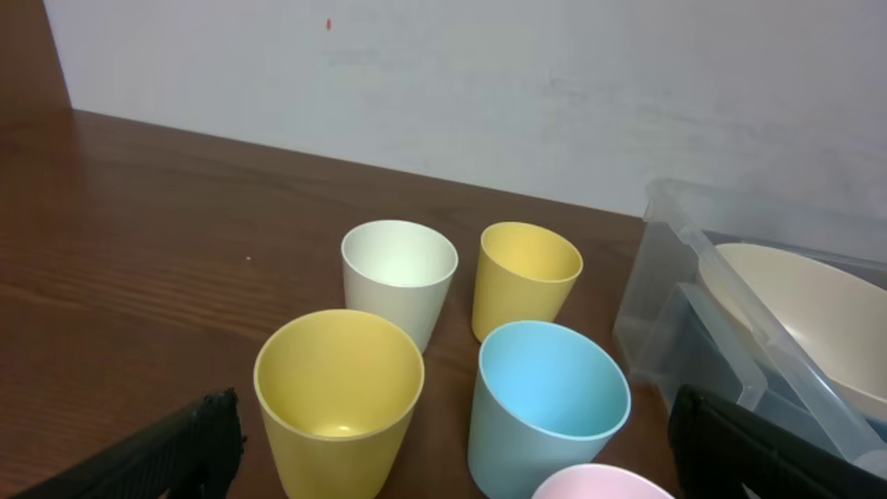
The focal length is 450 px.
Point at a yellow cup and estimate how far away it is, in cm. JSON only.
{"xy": [531, 261], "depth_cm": 36.5}
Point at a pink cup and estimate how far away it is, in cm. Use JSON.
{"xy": [589, 477], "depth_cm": 18.5}
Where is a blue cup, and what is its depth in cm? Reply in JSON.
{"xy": [552, 395], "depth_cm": 27.0}
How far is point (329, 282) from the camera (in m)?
0.395
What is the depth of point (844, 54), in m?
0.497
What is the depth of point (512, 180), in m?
0.616
